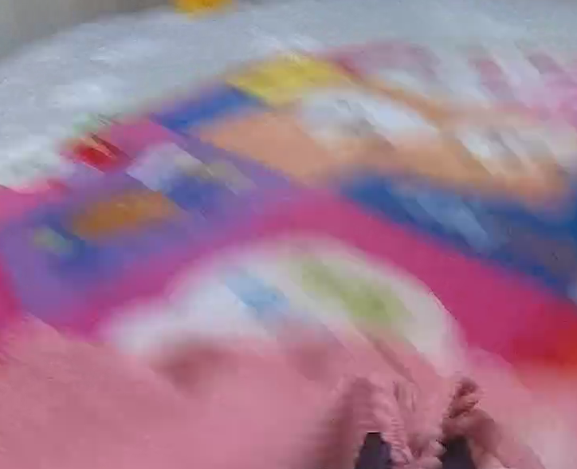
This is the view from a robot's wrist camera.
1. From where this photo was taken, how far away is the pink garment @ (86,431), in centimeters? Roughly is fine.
19 cm.
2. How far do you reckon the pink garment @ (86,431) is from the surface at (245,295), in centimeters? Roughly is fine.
13 cm.
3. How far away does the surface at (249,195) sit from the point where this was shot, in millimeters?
406 mm.
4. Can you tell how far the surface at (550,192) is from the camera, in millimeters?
340 mm.
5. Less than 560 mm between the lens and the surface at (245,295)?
Yes.
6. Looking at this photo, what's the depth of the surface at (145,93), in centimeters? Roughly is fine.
74 cm.
